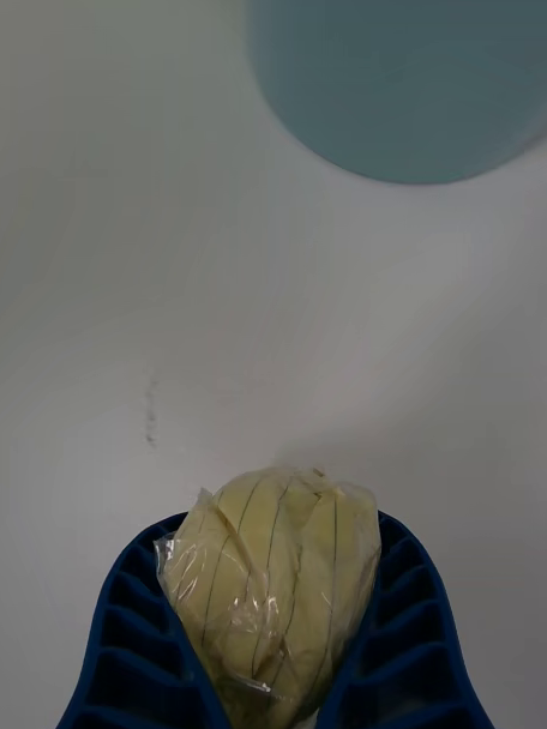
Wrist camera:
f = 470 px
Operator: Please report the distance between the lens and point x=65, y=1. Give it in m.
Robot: 0.219 m
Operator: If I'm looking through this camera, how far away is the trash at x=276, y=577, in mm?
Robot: 93 mm
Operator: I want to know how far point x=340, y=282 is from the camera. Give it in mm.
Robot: 197 mm
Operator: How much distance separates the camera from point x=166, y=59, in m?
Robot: 0.214 m
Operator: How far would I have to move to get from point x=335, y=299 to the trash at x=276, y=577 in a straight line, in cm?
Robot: 12.6 cm
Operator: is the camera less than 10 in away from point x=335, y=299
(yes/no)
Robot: yes
